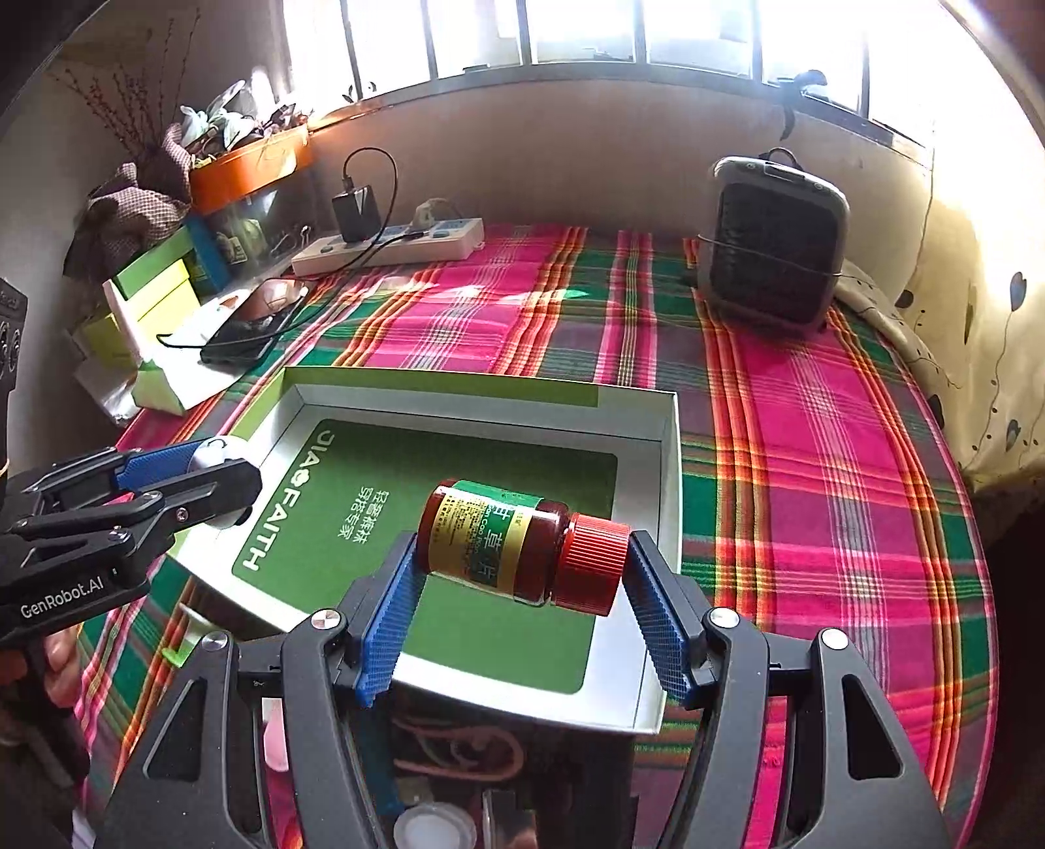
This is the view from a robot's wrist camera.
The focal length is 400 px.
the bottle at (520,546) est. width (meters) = 0.028
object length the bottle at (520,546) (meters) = 0.055
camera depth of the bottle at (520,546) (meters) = 0.100
